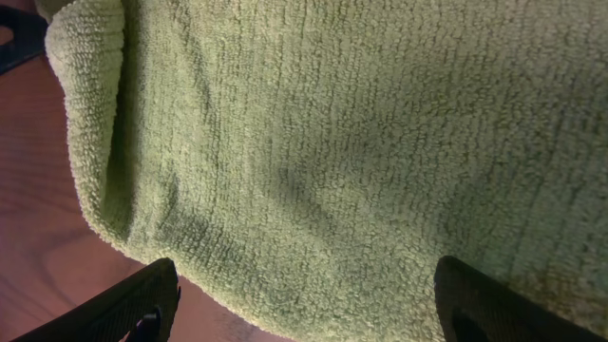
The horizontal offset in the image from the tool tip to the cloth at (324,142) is 8 mm to the right.
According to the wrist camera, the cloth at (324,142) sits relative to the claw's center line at 35 mm up.
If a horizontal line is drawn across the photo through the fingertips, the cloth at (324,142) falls above it.
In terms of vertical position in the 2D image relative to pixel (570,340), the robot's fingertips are further up.
